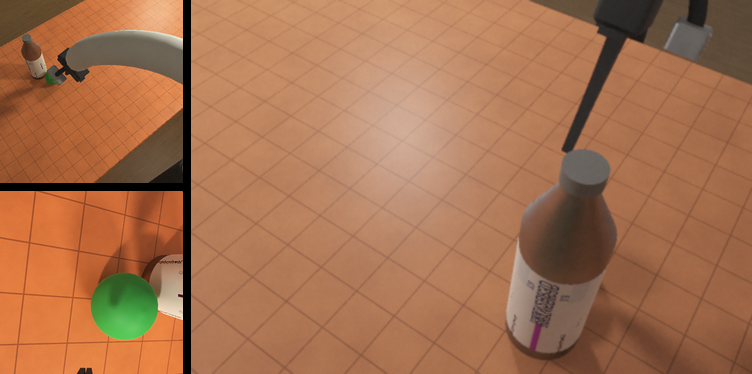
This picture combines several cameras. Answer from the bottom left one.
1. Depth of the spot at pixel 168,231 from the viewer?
23.8 cm.
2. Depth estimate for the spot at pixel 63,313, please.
20.0 cm.
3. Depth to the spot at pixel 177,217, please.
24.1 cm.
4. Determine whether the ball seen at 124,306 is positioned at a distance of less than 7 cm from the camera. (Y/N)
N.
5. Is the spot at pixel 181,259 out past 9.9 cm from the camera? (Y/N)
Y.
